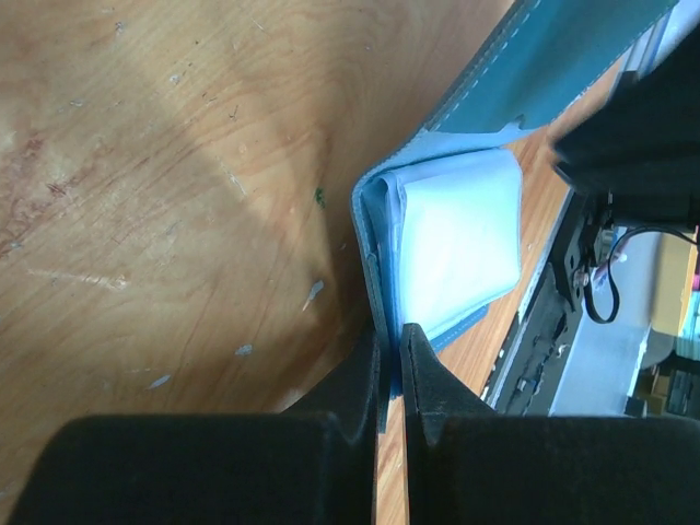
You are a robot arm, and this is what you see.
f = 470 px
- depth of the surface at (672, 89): 9.0 centimetres
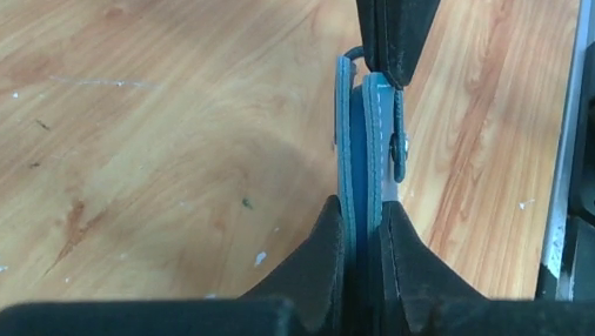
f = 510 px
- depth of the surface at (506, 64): 35.5 centimetres
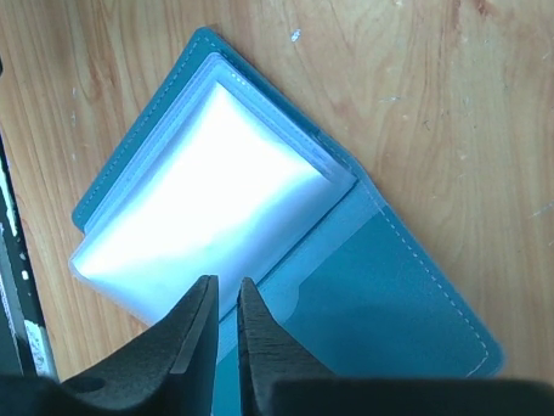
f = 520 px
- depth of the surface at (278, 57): 19.0 centimetres
